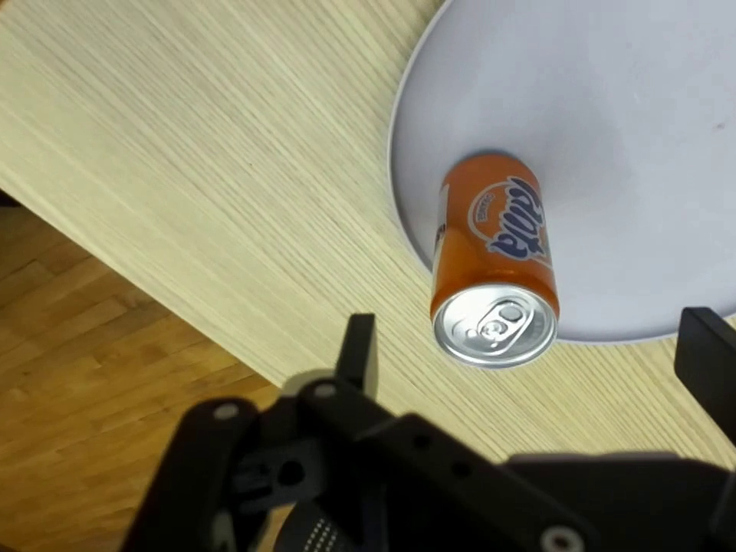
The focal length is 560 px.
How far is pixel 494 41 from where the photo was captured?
257mm

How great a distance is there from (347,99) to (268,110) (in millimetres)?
43

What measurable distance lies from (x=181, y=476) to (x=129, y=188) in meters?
0.287

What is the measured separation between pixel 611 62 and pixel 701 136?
66mm

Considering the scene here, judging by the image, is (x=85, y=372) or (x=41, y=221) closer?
(x=41, y=221)

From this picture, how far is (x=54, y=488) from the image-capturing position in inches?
88.22

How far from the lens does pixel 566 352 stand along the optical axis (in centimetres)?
39.7

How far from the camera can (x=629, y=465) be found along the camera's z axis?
88 millimetres

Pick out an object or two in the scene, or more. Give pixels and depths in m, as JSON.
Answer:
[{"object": "round pale grey plate", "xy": [694, 192], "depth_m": 0.295}, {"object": "orange Fanta can", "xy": [491, 238], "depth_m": 0.239}]

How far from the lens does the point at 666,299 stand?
343 mm

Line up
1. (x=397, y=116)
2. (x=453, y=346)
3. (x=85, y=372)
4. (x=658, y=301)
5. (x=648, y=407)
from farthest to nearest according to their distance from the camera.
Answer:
(x=85, y=372)
(x=648, y=407)
(x=658, y=301)
(x=397, y=116)
(x=453, y=346)

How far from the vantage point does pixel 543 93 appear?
0.888 feet

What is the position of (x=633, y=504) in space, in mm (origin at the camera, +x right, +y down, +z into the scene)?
(39, 34, 80)

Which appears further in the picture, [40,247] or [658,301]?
[40,247]

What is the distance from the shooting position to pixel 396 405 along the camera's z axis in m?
0.461

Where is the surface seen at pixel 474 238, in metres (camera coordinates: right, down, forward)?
(0.047, -0.017, 0.243)

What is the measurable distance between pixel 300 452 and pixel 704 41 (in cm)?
25.9

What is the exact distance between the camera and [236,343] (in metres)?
0.428
